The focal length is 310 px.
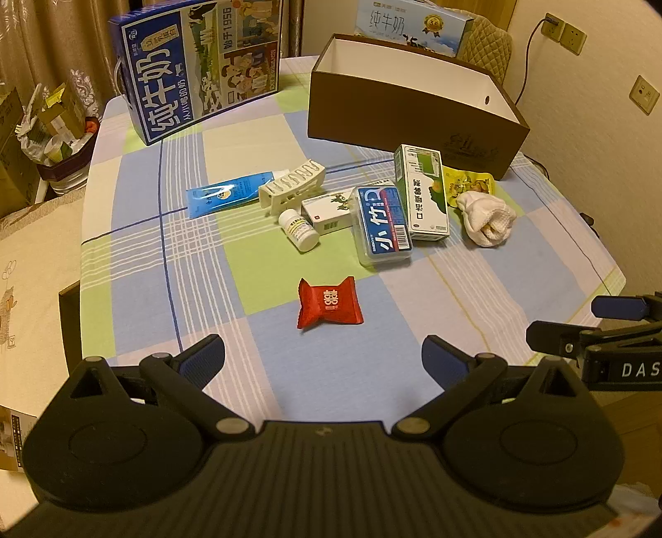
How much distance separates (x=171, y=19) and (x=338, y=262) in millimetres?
420

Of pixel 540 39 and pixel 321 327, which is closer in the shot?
pixel 321 327

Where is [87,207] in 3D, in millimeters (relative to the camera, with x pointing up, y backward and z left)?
(82, -357, 352)

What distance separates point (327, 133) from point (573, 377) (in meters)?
0.470

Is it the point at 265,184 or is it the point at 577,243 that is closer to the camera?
the point at 265,184

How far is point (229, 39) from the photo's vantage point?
0.390 m

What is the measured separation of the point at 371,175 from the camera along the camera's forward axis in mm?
440

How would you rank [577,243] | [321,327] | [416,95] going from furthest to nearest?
[577,243]
[416,95]
[321,327]

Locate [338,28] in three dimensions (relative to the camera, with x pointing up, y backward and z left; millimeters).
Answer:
(921, -957, -57)

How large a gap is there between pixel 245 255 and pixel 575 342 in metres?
0.324

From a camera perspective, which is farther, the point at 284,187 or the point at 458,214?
the point at 458,214

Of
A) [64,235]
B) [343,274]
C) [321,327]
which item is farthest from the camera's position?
[64,235]

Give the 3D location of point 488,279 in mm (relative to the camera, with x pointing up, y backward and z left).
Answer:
(-22, -351, -209)

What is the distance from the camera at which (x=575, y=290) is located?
1.150 ft

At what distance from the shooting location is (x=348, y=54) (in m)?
0.543

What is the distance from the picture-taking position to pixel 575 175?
2.464ft

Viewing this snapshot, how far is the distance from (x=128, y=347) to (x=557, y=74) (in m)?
1.278

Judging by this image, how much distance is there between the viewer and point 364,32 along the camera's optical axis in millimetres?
634

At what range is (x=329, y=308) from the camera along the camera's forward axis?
291 millimetres

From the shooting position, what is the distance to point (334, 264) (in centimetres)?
34.8

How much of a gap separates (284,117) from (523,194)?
0.451 m

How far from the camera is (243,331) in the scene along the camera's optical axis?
0.296 m

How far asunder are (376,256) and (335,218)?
0.226 ft
